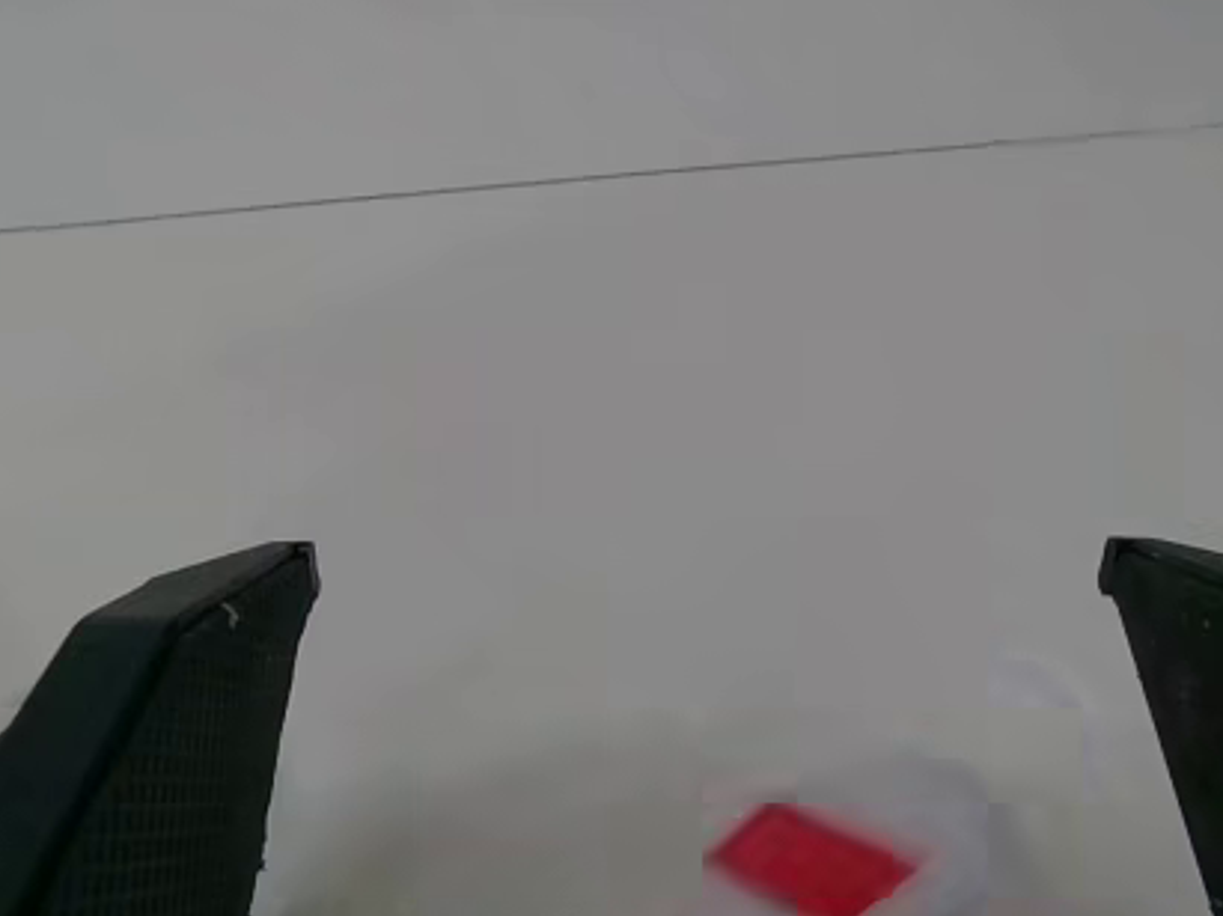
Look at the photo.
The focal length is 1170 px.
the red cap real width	0.01 m
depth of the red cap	0.13 m
